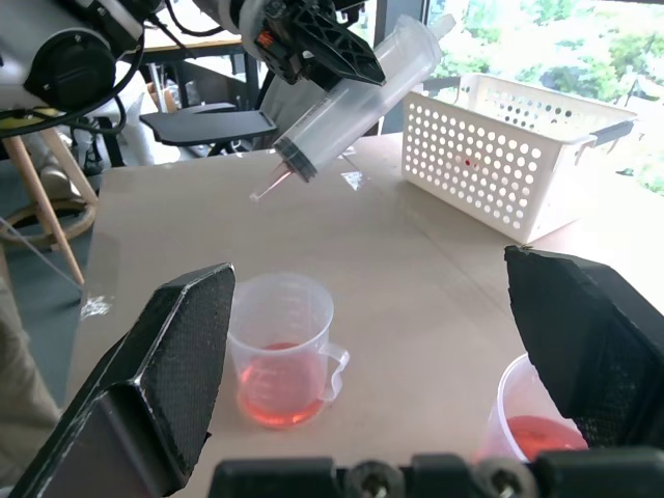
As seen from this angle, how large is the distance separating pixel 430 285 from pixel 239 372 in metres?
0.223

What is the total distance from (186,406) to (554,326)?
71mm

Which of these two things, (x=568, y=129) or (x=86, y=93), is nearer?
(x=86, y=93)

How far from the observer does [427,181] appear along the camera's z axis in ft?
1.841

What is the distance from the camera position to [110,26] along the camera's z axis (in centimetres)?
30.1

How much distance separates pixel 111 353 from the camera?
0.064 m

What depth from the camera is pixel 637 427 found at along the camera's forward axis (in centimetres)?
6.1

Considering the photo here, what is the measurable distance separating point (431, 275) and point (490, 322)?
0.265ft

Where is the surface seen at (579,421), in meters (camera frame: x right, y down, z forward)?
(0.048, 0.032, 0.073)

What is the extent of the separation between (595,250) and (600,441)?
490mm

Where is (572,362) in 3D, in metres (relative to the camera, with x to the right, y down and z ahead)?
(0.047, 0.021, 0.073)

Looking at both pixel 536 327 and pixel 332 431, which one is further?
pixel 332 431

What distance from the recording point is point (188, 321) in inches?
2.92

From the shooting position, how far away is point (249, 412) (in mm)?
293

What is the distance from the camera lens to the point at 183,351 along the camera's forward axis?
0.071 metres

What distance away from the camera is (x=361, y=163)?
67.7 centimetres

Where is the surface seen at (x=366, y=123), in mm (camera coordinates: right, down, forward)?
(35, -90, 298)

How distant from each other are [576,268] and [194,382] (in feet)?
0.245

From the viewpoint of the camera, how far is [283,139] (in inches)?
11.57

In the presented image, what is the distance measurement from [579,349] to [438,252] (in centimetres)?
40.7

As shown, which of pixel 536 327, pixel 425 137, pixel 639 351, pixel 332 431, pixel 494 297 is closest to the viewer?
pixel 639 351

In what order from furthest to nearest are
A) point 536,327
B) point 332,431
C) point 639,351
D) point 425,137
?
point 425,137
point 332,431
point 536,327
point 639,351

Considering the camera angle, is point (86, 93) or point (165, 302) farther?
point (86, 93)
